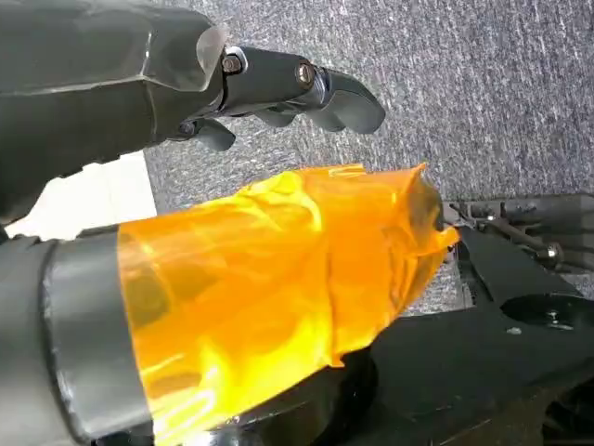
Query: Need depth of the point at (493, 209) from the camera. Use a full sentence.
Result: Seen from the camera, the point at (493, 209) lies at a depth of 0.492 m.
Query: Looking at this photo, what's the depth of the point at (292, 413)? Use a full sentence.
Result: The camera is separated from the point at (292, 413) by 0.112 m.
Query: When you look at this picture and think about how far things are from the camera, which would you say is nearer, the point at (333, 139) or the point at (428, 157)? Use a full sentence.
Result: In this photo, of the point at (333, 139) and the point at (428, 157), the one closer to the camera is the point at (428, 157).
